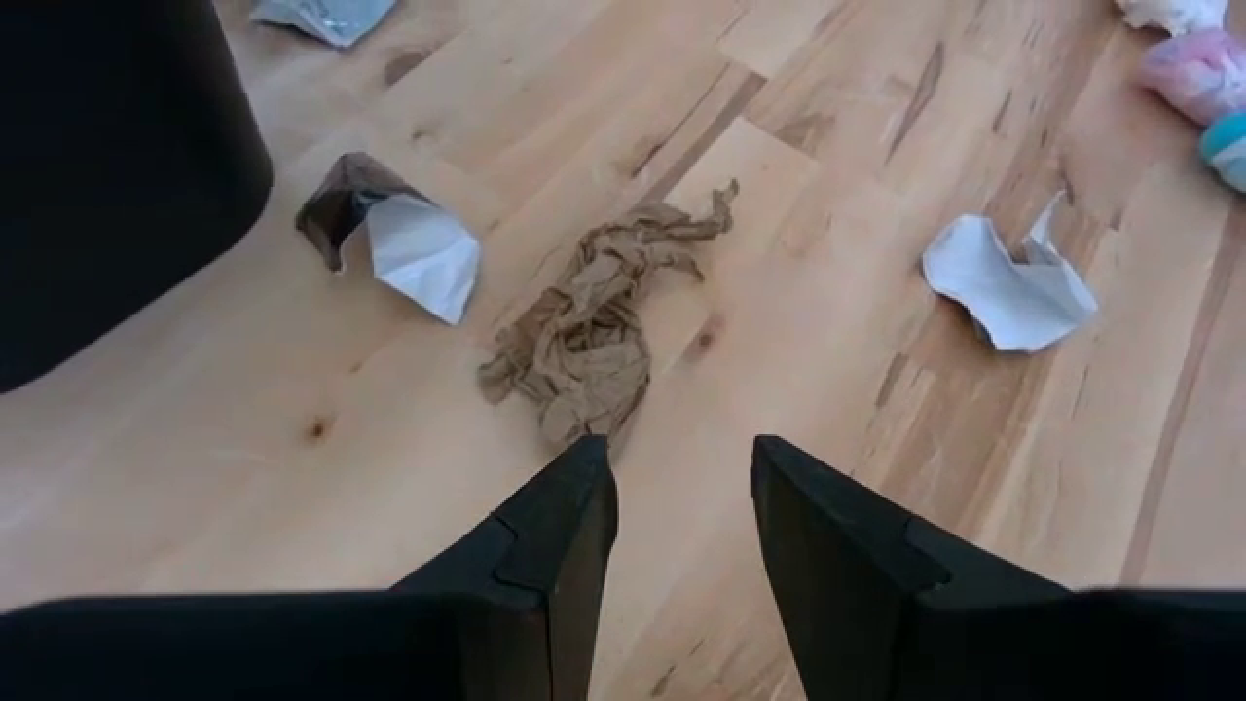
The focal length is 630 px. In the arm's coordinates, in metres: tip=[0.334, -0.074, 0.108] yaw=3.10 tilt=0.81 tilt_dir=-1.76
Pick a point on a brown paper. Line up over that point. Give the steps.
Brown paper: at (573, 351)
Spot straight below the gripper: (605, 562)
Gap right in the image ≈ -0.016 m
Gap up in the image ≈ 0.066 m
Image right, in the arm's axes = (cos(yaw), sin(yaw)) = (cos(3.10), sin(3.10)) = (-0.999, 0.042)
Image up, in the arm's axes = (-sin(yaw), cos(yaw)) = (-0.042, -0.999)
Move = gap right * image right + gap up * image up = -0.016 * (-0.999, 0.042) + 0.066 * (-0.042, -0.999) = (0.013, -0.067) m
Target = tip + move = (0.334, -0.074) + (0.013, -0.067) = (0.347, -0.141) m
Distance to move = sqrt(0.013^2 + (-0.067)^2) = 0.068 m
Lined up before the move (within 0.02 m)? 0.068 >= 0.02, so no
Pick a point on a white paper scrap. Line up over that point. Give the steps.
White paper scrap: at (1026, 298)
Spot straight below the gripper: (605, 562)
Gap right in the image ≈ 0.174 m
Gap up in the image ≈ 0.107 m
Image right, in the arm's axes = (cos(yaw), sin(yaw)) = (cos(3.10), sin(3.10)) = (-0.999, 0.042)
Image up, in the arm's axes = (-sin(yaw), cos(yaw)) = (-0.042, -0.999)
Move = gap right * image right + gap up * image up = 0.174 * (-0.999, 0.042) + 0.107 * (-0.042, -0.999) = (-0.178, -0.100) m
Target = tip + move = (0.334, -0.074) + (-0.178, -0.100) = (0.156, -0.174) m
Distance to move = sqrt((-0.178)^2 + (-0.100)^2) = 0.204 m
Lined up before the move (within 0.02 m)? 0.204 >= 0.02, so no
